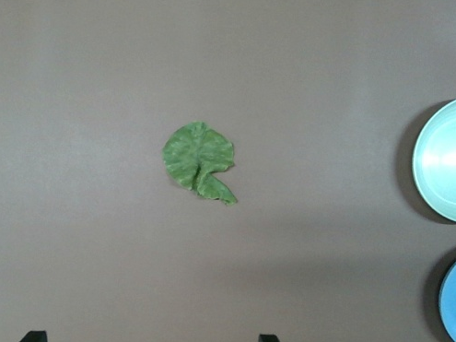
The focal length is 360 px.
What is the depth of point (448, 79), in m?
0.560
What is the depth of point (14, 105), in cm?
59.0
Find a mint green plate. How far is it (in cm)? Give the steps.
Pixel: (440, 157)
Edges: (440, 109), (440, 214)
Apparent size = 214 - 109 = 105 px
Real size ≈ 16.3 cm
Depth = focal length * real size / apparent size = 360 * 16.3 / 105 = 55.9 cm
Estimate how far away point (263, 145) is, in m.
0.579
